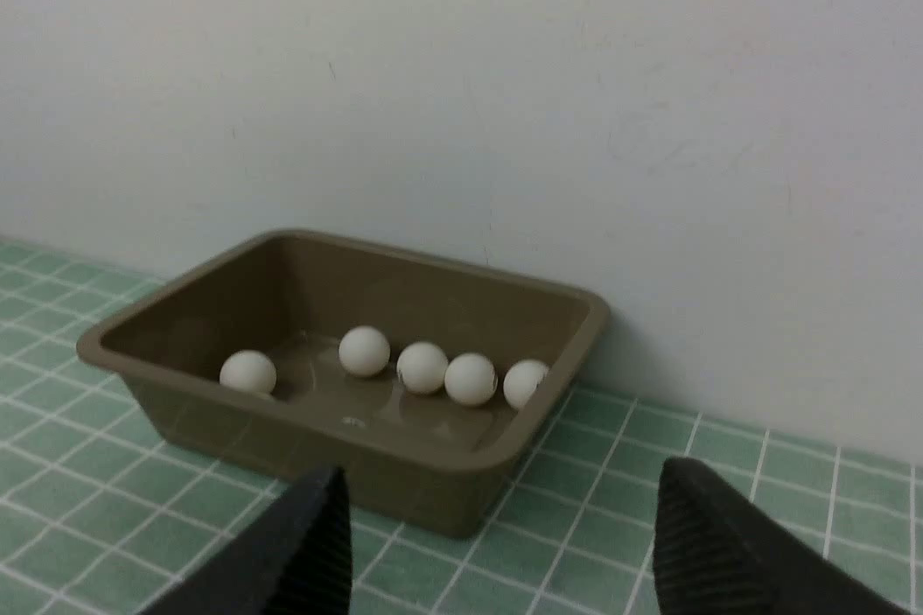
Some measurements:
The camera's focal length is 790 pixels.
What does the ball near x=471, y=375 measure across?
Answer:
3.0 centimeters
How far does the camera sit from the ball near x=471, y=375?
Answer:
45.3 centimeters
